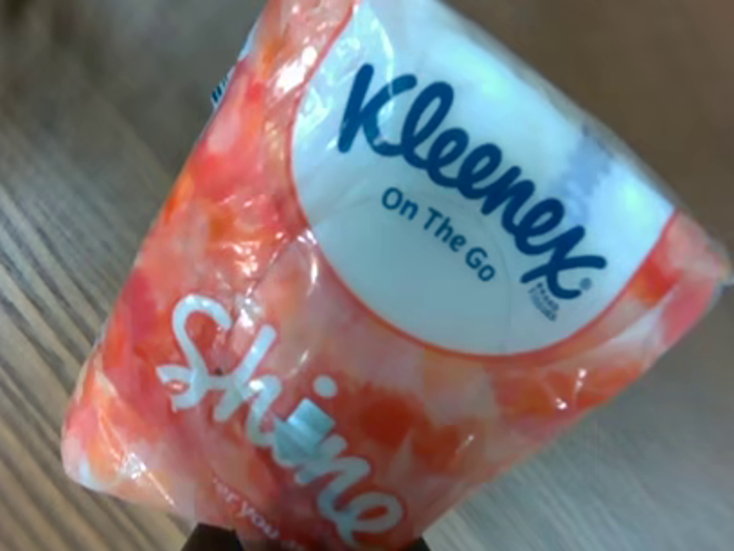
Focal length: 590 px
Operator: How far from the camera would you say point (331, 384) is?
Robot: approx. 6.3 centimetres
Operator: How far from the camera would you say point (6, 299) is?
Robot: approx. 11.8 centimetres
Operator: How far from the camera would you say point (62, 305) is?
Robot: approx. 11.8 centimetres
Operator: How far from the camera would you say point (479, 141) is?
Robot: approx. 6.0 centimetres
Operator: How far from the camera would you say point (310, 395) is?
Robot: approx. 6.4 centimetres
